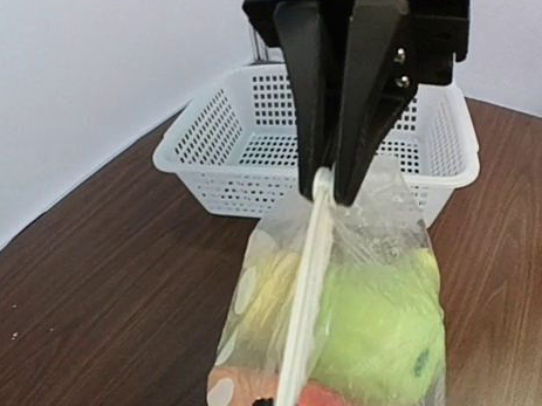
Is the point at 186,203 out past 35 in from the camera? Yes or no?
No
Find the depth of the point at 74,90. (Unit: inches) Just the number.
22.8
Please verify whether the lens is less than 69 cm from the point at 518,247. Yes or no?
Yes
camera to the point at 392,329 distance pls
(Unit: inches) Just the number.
6.4
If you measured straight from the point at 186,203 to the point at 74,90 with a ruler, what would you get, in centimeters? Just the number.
28.6
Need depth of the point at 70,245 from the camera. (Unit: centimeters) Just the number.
49.3
